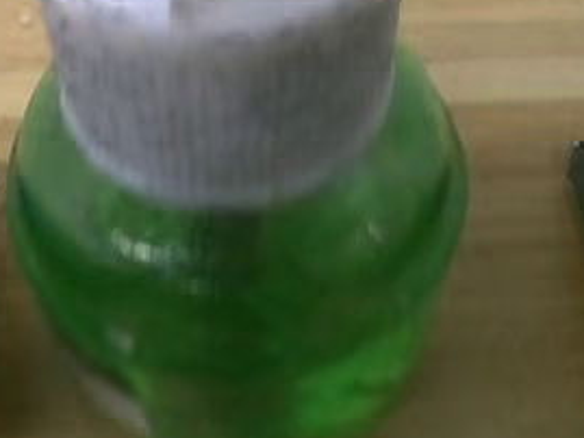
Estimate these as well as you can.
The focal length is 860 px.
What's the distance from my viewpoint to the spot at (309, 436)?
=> Roughly 8cm.
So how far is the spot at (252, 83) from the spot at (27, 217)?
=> Straight line: 3cm.
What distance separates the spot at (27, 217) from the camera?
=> Its depth is about 8cm.
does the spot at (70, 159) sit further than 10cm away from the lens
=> no
